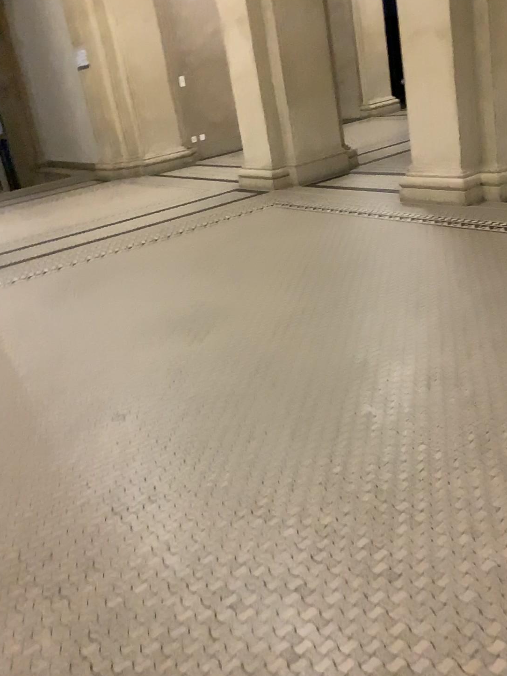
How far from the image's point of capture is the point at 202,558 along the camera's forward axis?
2180 mm

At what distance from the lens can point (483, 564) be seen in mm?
1942

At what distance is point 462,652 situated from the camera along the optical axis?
169 cm

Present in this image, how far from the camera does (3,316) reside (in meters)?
4.96

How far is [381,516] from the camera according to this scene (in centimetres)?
221

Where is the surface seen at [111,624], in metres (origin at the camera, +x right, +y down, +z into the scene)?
(-0.37, 0.76, 1.99)

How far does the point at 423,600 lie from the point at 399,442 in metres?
0.79

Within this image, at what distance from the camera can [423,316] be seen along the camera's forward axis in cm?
367

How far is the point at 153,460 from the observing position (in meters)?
2.79

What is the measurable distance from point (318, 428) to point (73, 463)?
37.4 inches

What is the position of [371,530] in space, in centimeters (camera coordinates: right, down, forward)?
(34, 56, 216)

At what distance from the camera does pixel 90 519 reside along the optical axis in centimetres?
248

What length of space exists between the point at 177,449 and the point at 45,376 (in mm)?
1282

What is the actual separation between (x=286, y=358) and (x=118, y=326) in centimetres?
129

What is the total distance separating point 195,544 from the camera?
2251 mm

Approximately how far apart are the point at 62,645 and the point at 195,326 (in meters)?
2.33

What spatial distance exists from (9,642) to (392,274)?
3000 millimetres

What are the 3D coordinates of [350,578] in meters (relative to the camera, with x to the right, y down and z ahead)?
(0.26, 0.64, 1.99)
